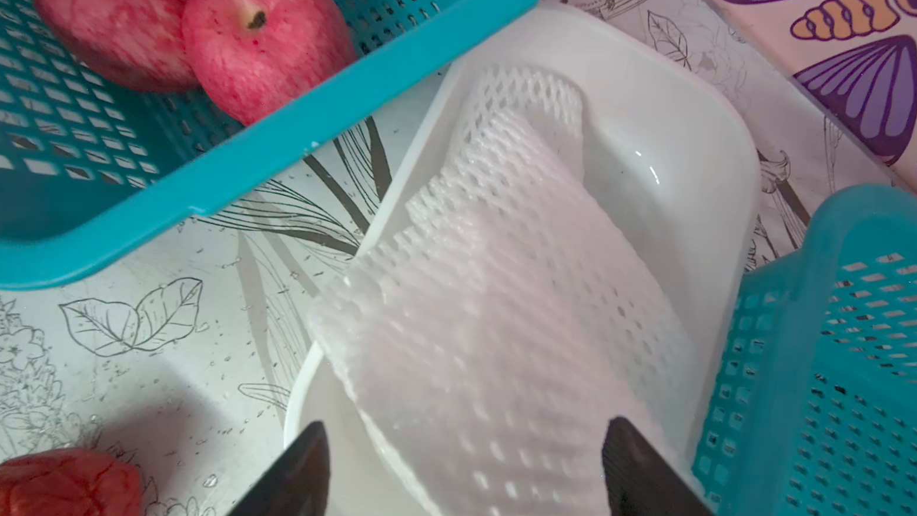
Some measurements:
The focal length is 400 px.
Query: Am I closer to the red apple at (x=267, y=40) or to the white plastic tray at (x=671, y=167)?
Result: The red apple.
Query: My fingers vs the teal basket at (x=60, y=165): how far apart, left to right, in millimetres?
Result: 157 mm to the left to line up with the teal basket at (x=60, y=165).
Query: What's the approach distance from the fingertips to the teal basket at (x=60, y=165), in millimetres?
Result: It's 80 mm.
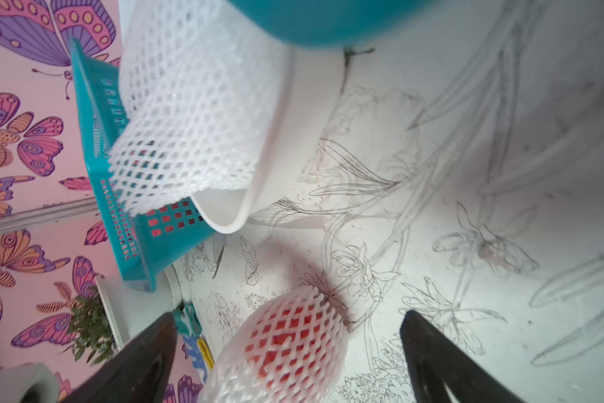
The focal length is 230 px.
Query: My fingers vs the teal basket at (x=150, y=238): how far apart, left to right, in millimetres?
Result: 137 mm to the left to line up with the teal basket.
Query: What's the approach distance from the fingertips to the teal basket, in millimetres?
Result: It's 120 mm.
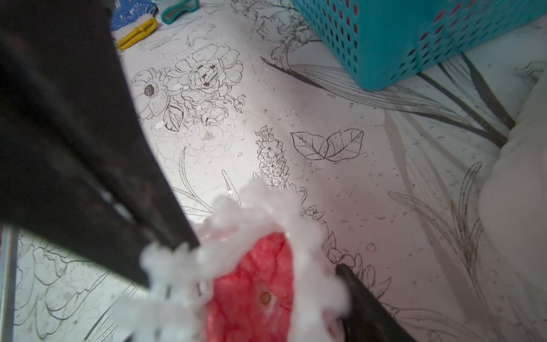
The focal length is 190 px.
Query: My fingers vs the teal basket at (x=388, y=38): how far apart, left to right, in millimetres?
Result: 79 mm to the right to line up with the teal basket.
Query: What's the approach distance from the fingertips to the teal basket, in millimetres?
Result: It's 90 mm.
